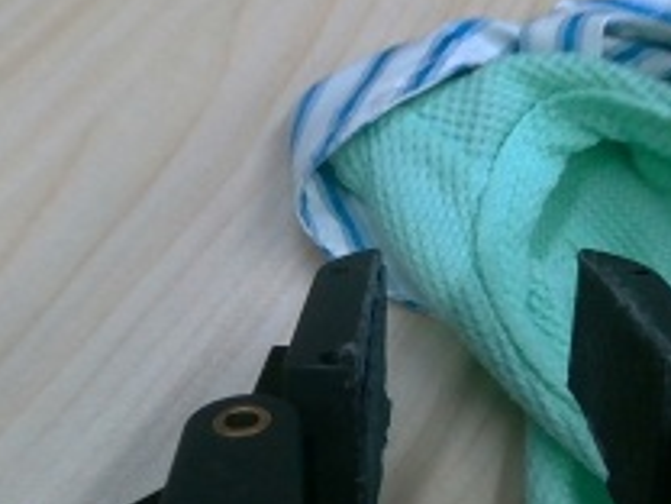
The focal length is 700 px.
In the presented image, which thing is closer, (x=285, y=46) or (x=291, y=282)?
(x=291, y=282)

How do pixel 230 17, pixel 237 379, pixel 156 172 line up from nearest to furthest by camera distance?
1. pixel 237 379
2. pixel 156 172
3. pixel 230 17

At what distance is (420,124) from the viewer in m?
0.150

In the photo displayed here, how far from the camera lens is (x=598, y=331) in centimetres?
9.0

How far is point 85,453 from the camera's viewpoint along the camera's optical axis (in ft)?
0.470

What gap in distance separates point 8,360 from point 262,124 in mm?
78

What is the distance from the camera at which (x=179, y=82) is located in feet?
0.605

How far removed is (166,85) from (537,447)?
0.125m

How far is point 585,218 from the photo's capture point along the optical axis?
0.517 feet

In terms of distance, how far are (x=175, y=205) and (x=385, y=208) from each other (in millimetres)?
52

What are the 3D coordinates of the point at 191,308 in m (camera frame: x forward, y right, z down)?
(0.157, -0.031, 0.012)

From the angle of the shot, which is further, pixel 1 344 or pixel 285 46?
pixel 285 46

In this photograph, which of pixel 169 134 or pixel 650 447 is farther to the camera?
pixel 169 134

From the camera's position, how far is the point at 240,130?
0.582 ft

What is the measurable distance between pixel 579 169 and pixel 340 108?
0.057 meters

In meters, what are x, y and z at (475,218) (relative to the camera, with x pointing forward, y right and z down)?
(0.144, 0.029, -0.007)

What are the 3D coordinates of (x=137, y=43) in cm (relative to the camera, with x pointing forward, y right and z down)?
(19.0, -5.1, -5.4)

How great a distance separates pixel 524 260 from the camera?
0.141 metres

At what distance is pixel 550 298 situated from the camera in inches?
5.55

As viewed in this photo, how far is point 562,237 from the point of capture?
156mm

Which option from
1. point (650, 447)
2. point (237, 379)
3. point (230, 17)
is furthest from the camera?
point (230, 17)
